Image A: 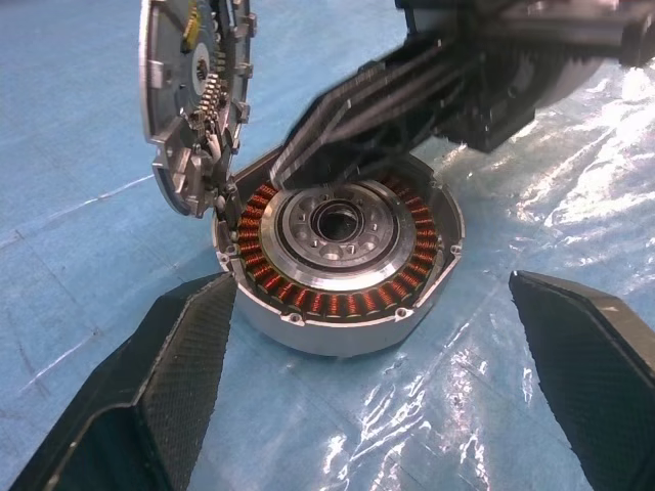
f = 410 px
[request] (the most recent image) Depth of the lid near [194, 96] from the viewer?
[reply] approximately 0.123 meters
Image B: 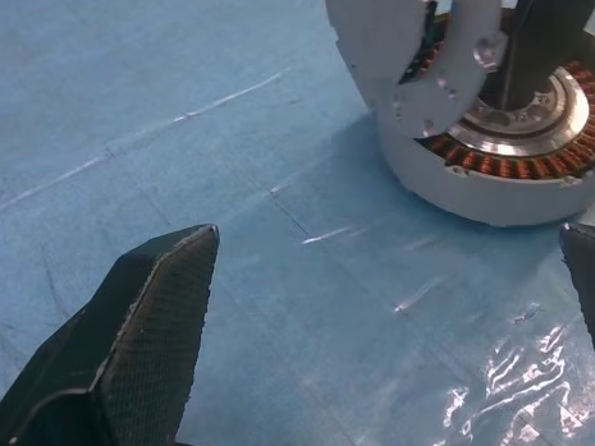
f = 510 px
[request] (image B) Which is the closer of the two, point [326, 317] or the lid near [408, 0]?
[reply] the lid near [408, 0]
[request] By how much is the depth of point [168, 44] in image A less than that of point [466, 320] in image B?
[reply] 0.057 meters
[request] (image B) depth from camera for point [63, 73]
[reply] approximately 0.261 meters
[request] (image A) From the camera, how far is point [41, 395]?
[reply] approximately 0.137 meters
